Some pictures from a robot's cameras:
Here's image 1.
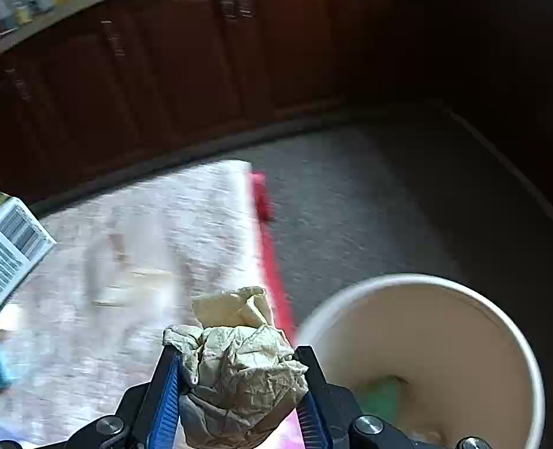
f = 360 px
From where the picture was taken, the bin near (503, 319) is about thirty-two centimetres away.
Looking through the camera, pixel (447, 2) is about one hundred ten centimetres away.
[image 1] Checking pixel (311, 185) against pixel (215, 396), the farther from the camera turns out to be pixel (311, 185).
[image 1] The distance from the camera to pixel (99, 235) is thirty-eight centimetres.
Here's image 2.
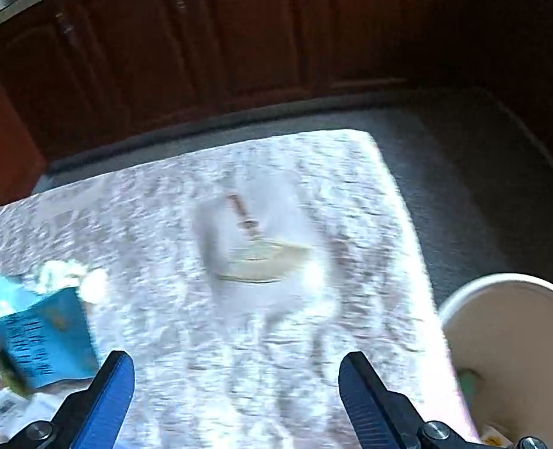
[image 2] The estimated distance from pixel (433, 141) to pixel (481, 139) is twenty-three centimetres.
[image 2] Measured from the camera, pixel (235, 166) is thirty-seven centimetres away.
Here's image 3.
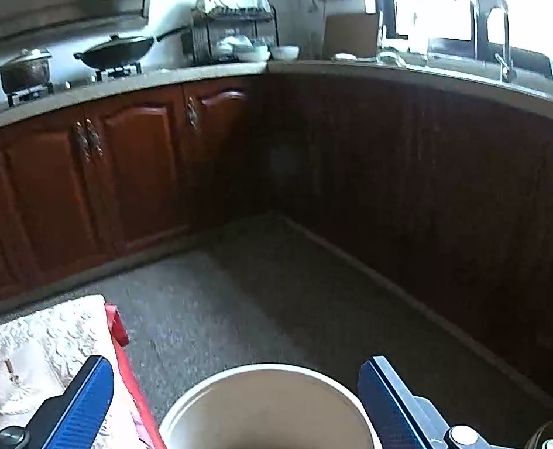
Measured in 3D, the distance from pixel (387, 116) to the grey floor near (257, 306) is eighty-one centimetres.
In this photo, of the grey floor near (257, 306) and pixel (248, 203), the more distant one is pixel (248, 203).
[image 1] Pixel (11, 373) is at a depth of twenty-five centimetres.
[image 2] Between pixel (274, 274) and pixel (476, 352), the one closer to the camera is pixel (274, 274).
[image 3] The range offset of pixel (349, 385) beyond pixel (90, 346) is fifty-nine centimetres.
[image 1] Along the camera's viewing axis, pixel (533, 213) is one hundred one centimetres out.
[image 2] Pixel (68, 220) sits thirty-six centimetres from the camera.
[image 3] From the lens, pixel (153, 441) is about thirty centimetres away.
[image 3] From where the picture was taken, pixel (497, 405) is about eighty-three centimetres away.
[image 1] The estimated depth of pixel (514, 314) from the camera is seventy-nine centimetres.
